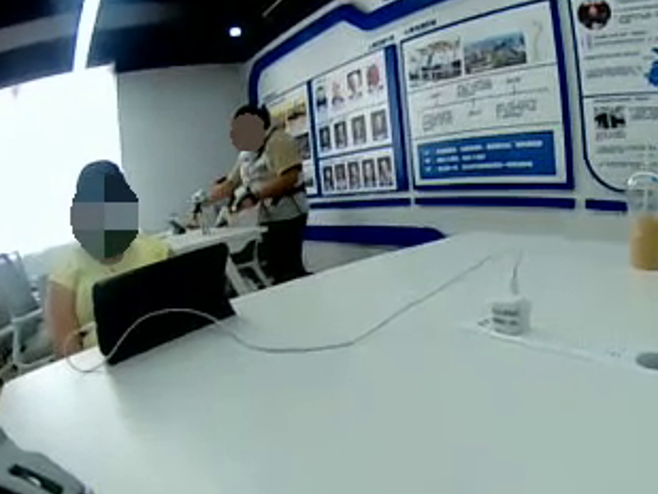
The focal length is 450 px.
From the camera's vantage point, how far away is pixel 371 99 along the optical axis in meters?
3.253

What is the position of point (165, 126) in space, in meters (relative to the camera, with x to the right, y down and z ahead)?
(-1.781, -1.314, 4.467)

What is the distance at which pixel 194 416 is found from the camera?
0.393 m

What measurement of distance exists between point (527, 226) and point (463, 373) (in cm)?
221.7

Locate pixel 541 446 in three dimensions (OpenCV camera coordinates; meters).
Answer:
(0.141, 0.133, 0.255)

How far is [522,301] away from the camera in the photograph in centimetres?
45.2

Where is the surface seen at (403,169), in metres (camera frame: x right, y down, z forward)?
(0.508, -0.556, 3.121)

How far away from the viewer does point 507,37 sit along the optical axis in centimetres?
219.0

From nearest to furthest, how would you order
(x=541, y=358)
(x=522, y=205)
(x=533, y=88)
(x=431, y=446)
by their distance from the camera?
(x=431, y=446) → (x=541, y=358) → (x=533, y=88) → (x=522, y=205)

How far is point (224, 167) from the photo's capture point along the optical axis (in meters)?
4.872

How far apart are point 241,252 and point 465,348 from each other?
2073mm

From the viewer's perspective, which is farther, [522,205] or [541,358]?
[522,205]

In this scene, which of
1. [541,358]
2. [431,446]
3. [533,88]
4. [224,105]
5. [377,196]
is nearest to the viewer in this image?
[431,446]

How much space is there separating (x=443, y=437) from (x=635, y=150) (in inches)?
80.80

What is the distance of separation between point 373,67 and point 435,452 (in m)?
3.261

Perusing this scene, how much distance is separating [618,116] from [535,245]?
1.373 m

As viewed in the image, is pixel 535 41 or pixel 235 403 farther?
pixel 535 41

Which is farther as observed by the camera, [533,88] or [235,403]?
[533,88]

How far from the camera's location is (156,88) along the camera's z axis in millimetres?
4365

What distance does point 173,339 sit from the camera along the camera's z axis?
0.655 metres

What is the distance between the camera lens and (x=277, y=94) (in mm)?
4386

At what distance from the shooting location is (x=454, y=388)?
36.3 cm

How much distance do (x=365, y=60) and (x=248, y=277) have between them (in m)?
1.875
